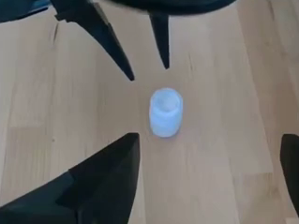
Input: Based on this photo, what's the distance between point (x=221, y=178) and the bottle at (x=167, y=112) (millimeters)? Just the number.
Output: 98
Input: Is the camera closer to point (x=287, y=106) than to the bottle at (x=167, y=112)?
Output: No.
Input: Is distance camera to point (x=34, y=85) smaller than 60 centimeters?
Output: Yes.
